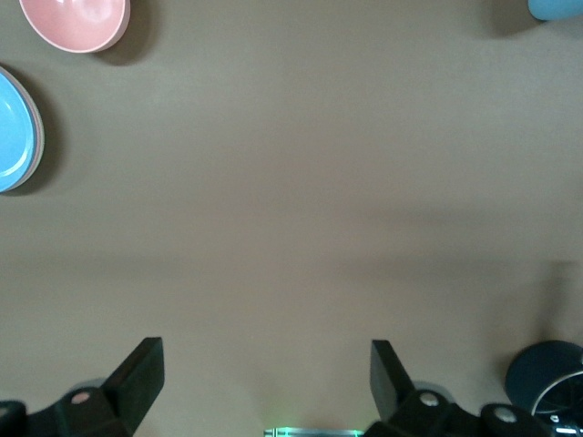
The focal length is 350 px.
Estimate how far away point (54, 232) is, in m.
0.58
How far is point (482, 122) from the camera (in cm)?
52.0
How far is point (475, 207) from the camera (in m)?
0.55
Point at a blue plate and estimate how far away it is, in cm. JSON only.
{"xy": [19, 155], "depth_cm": 52.0}
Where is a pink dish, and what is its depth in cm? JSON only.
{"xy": [77, 26], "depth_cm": 48.3}
